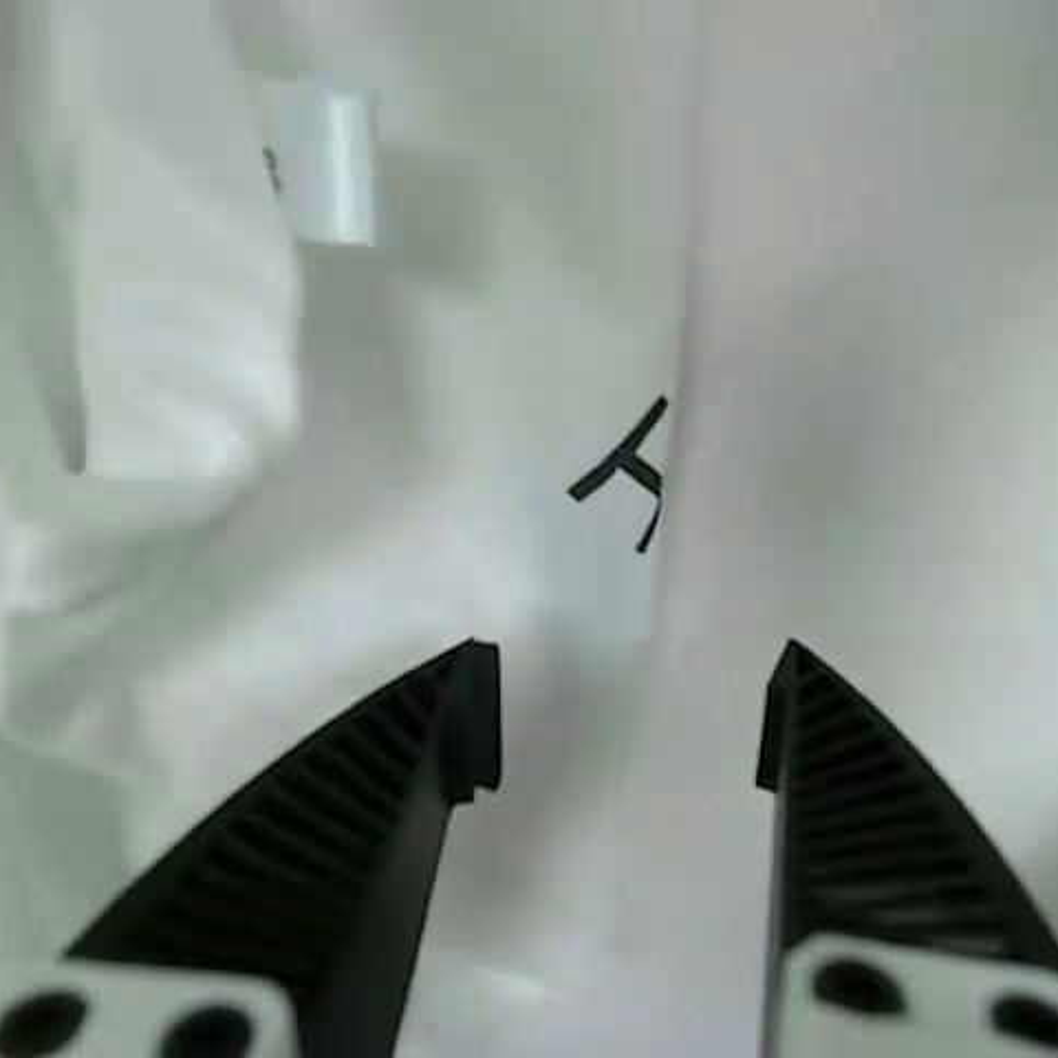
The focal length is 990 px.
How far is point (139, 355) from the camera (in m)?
0.129
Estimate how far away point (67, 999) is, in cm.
7.3
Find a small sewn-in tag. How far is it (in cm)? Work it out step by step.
Location: (327, 162)
Opposite edges: (269, 163), (374, 160)
Apparent size = √((374 - 269)² + (163 - 160)²) = 105 px
Physical size ≈ 1.3 cm
Depth = focal length · physical size / apparent size = 990 · 1.3 / 105 = 12.3 cm
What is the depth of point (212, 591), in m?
0.146
